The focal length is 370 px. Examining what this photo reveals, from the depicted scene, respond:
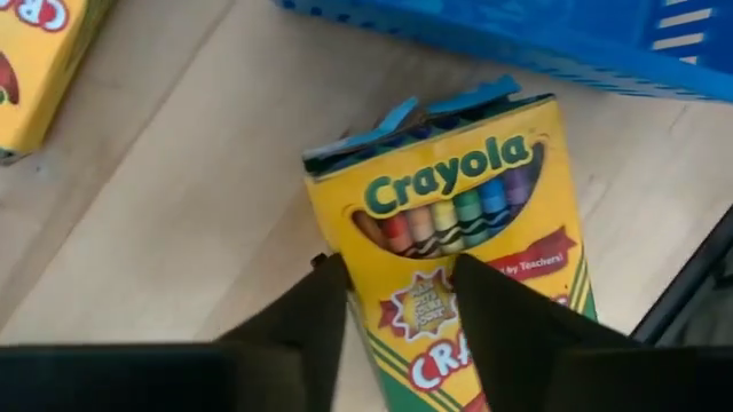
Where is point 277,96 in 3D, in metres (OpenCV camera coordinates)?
(-0.022, -0.027, 0.088)

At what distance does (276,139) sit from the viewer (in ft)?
0.30

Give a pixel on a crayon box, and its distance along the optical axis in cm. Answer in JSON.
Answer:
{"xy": [465, 247], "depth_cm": 9.7}

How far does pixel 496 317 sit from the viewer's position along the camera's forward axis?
0.08 metres

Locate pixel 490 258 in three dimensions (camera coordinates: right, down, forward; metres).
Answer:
(0.032, 0.013, 0.098)

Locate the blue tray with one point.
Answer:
(550, 41)

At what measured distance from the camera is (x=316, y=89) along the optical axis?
8.9 cm

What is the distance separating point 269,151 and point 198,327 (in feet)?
0.17

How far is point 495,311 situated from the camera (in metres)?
0.08

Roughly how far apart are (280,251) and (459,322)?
0.05m

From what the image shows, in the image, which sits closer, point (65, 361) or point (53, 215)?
point (65, 361)

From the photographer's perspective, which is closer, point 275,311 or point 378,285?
point 275,311

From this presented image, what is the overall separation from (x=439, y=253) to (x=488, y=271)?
0.01m

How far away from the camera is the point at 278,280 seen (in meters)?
0.10

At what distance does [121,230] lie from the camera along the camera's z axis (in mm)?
90

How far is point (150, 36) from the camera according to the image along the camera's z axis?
82 millimetres

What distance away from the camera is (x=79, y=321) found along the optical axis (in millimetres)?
93

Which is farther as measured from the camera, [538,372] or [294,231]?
[294,231]

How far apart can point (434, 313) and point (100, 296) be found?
8.7 cm
